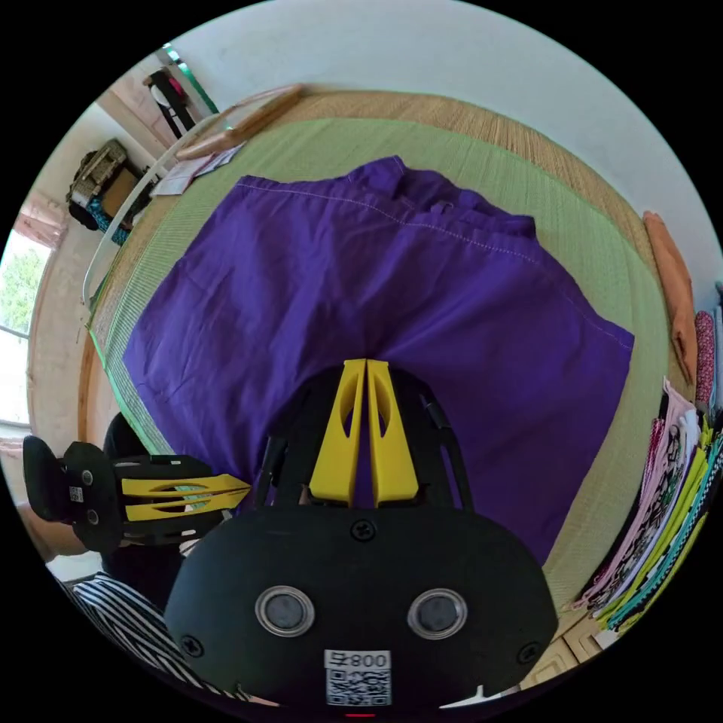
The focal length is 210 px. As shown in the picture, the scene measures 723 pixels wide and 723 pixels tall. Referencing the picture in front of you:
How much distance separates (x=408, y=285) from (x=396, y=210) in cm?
11.3

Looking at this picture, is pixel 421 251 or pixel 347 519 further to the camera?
pixel 421 251

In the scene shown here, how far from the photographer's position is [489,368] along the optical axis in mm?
210

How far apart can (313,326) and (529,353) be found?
248mm

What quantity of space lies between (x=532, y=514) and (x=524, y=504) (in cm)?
2.4

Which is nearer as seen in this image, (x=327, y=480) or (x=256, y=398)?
(x=327, y=480)

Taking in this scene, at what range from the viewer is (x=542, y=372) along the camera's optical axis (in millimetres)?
199

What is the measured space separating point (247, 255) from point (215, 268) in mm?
66

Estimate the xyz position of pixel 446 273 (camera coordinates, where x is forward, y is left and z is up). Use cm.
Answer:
(22.4, -9.3, 10.8)

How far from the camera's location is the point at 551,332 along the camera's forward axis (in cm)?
20.0

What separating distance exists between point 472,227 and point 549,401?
0.768 ft

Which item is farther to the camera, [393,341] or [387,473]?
[393,341]

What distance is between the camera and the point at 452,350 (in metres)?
0.215

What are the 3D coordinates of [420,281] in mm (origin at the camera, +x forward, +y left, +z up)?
(227, -62, 98)

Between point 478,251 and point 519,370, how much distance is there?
15.0 cm

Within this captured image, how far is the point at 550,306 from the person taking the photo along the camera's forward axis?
0.200 meters

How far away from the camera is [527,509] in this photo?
0.186 meters

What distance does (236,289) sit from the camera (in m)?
0.243

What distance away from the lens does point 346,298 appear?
0.746 ft

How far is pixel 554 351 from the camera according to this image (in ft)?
0.649

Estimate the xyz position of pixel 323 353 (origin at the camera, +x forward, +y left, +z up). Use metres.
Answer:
(0.222, 0.045, 0.014)
